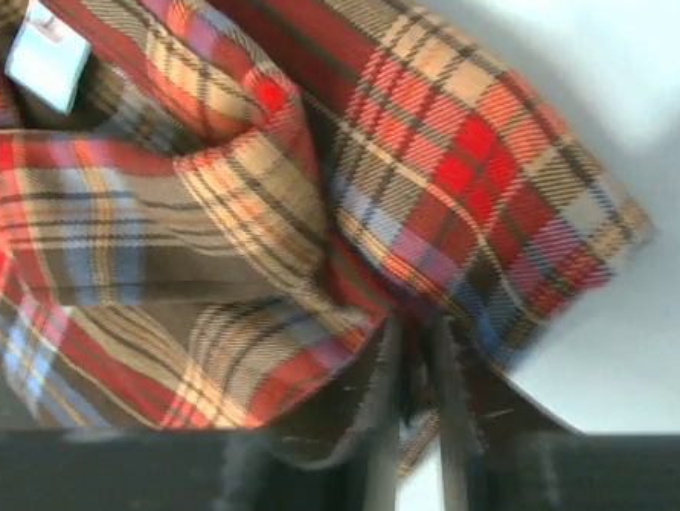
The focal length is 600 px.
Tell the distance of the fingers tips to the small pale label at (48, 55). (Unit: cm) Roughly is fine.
13

